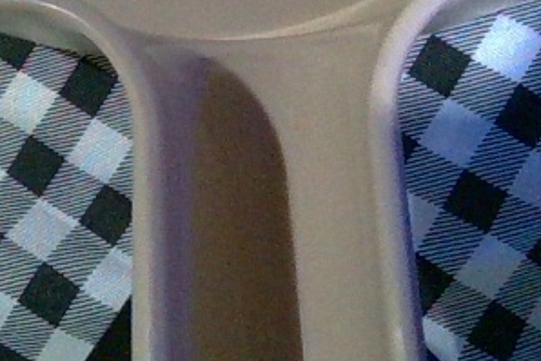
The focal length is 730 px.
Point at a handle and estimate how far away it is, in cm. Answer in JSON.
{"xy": [278, 133], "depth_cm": 8.8}
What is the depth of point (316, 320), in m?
0.079
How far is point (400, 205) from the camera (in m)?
0.073
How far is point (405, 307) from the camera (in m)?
0.072
